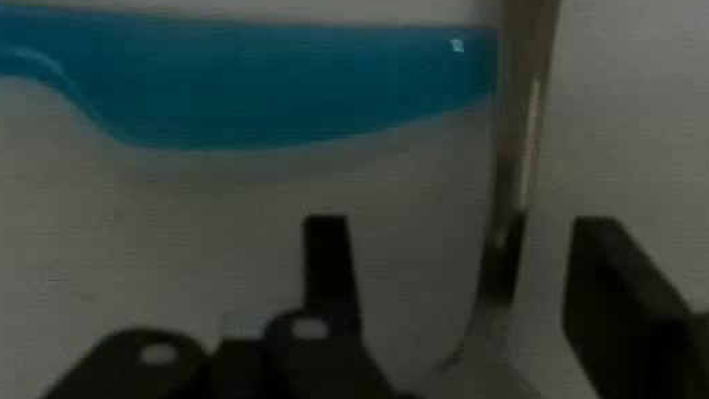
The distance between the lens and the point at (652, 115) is 18.7 centimetres.
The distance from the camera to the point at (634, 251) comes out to 15.5 centimetres.
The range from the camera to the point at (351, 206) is 17.9 centimetres.
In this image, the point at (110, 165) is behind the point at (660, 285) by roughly 2.7 centimetres.
